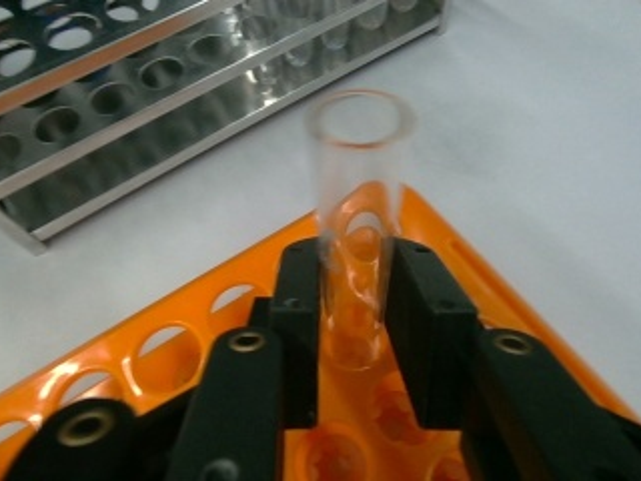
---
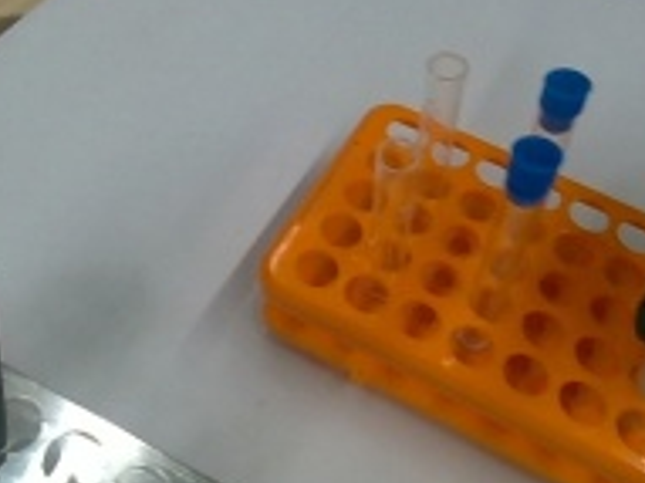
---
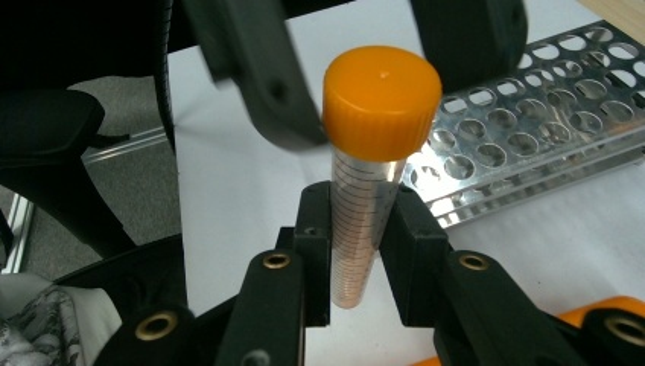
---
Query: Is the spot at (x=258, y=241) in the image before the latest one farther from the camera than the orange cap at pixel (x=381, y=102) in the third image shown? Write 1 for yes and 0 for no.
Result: 1
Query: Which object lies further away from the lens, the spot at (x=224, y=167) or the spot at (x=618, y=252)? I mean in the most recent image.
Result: the spot at (x=224, y=167)
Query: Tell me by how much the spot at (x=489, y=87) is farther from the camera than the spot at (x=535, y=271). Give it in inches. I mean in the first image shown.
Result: 2.0 in
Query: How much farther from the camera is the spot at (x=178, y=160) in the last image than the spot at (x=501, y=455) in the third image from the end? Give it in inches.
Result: 11.0 in
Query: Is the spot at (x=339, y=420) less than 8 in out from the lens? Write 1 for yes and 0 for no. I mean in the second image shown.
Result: 0
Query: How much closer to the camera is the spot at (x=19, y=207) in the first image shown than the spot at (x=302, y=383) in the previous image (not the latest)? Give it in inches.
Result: 5.7 in
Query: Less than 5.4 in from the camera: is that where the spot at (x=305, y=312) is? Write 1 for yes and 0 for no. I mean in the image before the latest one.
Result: 0
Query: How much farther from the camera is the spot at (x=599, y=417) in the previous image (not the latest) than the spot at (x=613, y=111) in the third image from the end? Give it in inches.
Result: 2.3 in
